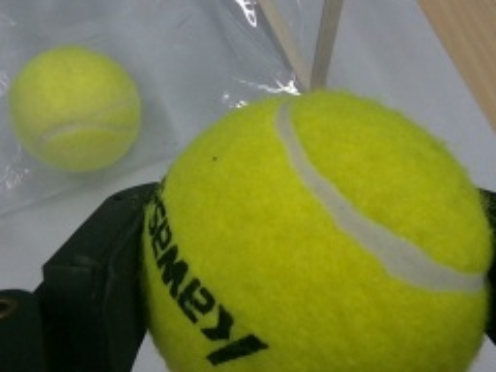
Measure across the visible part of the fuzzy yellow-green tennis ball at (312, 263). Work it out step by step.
Physical size ≈ 5.7 cm
Edge pixels: (145, 263), (488, 263)
Size in the image = 488 − 145 = 343 px
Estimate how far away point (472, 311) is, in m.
0.069
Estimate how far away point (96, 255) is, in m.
0.069
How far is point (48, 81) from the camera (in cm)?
21.6
